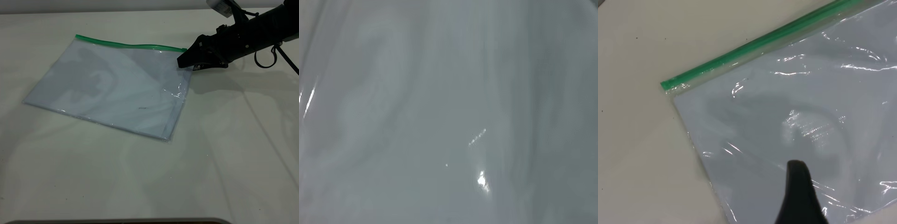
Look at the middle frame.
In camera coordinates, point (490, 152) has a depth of 8 inches.
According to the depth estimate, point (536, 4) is 8 inches from the camera.
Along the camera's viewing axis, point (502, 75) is 8 inches out.
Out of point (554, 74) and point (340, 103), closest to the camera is point (554, 74).
